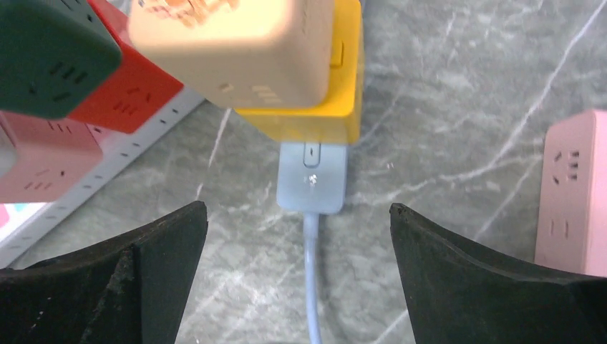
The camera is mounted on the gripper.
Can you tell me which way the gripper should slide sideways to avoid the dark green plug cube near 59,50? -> right
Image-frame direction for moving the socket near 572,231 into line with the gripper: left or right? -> left
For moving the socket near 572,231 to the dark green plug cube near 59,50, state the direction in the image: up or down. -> up
